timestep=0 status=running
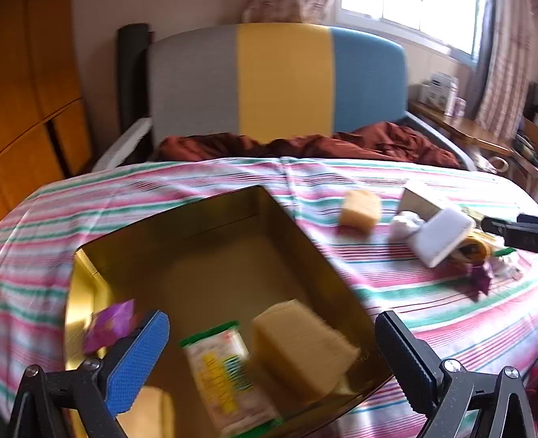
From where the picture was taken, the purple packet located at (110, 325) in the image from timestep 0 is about 0.195 m away.
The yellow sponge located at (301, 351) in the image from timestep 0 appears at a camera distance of 0.161 m.
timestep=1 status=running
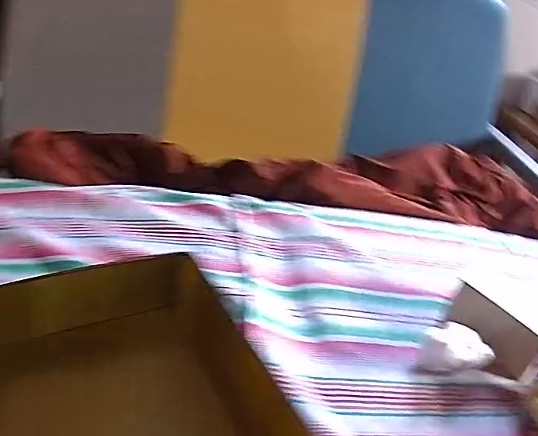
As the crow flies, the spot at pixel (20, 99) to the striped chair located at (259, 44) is 0.510 m.
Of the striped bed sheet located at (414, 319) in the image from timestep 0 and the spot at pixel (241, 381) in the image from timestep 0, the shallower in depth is the spot at pixel (241, 381) in the image from timestep 0.
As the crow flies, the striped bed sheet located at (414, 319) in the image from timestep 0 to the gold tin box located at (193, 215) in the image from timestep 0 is 0.303 m.
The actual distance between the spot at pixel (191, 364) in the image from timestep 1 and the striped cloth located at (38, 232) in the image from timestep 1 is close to 0.216 m.
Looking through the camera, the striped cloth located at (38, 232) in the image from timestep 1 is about 0.424 m away.
